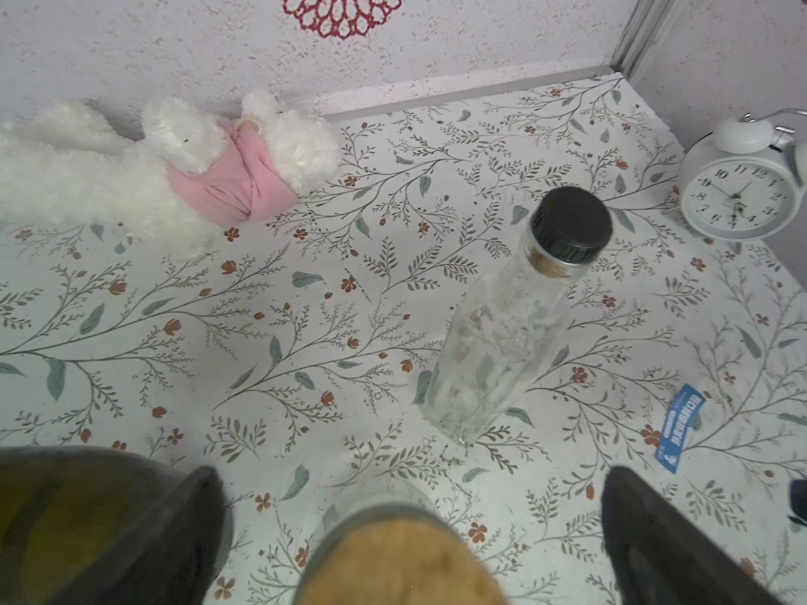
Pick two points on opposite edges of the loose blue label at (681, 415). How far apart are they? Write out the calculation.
Physical span ≈ 7.5 cm
Edges: (662, 465), (693, 387)
Apparent span = sqrt((693 - 662)^2 + (465 - 387)^2) = 84 px
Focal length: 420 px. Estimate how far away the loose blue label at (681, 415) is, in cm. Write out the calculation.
Depth = focal length * physical span / apparent span = 420 * 7.5 / 84 = 37.5 cm
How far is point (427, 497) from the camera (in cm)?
33.8
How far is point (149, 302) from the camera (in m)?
0.408
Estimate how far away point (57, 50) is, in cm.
42.9
